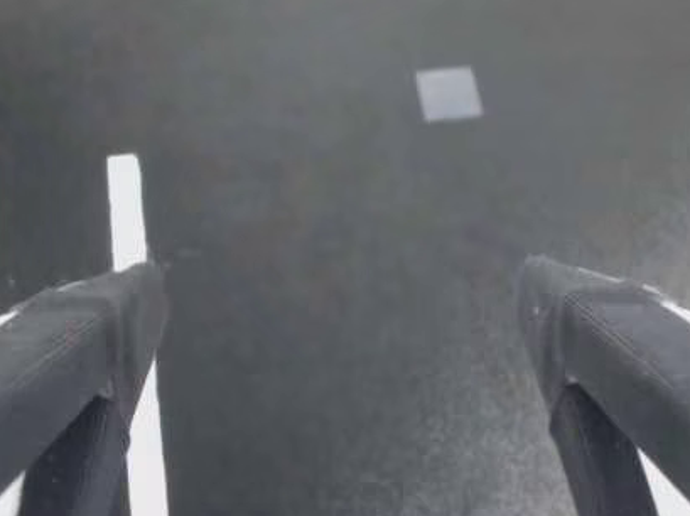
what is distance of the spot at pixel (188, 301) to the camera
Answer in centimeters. It's about 28.9 cm away.
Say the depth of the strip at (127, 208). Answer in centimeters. Its depth is about 29.6 cm.
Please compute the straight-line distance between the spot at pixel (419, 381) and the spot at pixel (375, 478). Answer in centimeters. They're about 2.8 cm apart.
